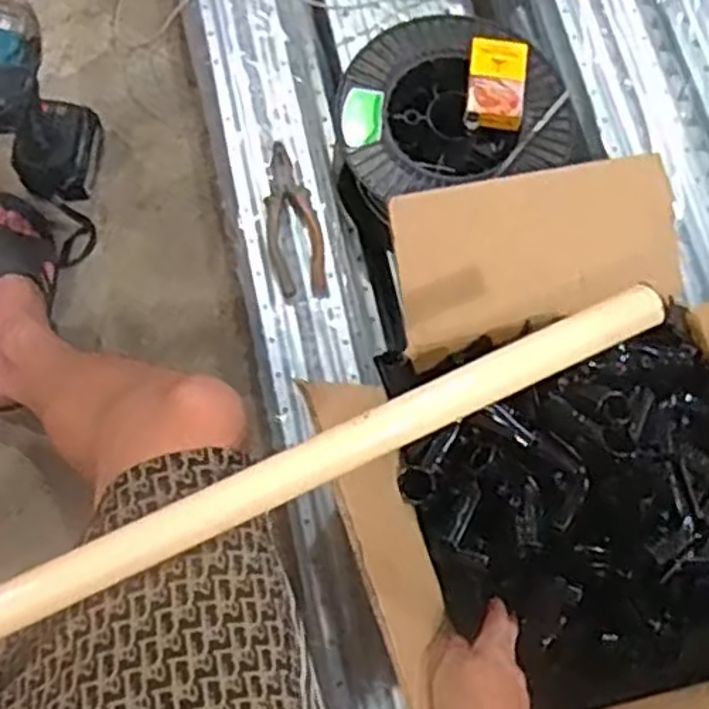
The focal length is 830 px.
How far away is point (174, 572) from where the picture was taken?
470mm

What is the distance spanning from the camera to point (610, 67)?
0.91 m

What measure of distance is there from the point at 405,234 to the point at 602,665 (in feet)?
1.27

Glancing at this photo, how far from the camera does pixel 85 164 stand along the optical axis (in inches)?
38.29

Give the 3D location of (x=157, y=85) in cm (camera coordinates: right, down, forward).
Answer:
(-25.0, -34.2, 105.0)

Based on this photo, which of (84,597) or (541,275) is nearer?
(84,597)

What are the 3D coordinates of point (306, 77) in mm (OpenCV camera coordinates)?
(-56, -321, 956)

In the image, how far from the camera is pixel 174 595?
0.46m

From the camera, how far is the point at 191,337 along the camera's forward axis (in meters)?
0.97

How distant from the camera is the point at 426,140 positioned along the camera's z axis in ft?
2.88

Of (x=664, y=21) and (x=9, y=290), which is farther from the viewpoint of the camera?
(x=664, y=21)

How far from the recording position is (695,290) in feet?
2.75

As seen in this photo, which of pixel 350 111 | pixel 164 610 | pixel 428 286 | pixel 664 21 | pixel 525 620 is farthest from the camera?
pixel 664 21

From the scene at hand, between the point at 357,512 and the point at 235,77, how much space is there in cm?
53.0

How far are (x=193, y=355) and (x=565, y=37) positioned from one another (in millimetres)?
550

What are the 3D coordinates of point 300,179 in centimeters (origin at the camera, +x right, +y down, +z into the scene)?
(-5.6, -18.1, 85.3)

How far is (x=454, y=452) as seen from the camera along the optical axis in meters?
0.70

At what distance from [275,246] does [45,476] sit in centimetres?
36.1

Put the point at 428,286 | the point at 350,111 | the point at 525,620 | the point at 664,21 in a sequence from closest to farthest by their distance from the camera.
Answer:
the point at 525,620, the point at 428,286, the point at 350,111, the point at 664,21

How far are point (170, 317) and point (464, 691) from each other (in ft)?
1.89

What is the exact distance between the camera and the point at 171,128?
3.403 ft

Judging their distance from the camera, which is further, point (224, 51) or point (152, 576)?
point (224, 51)

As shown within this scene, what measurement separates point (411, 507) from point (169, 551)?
0.27 metres
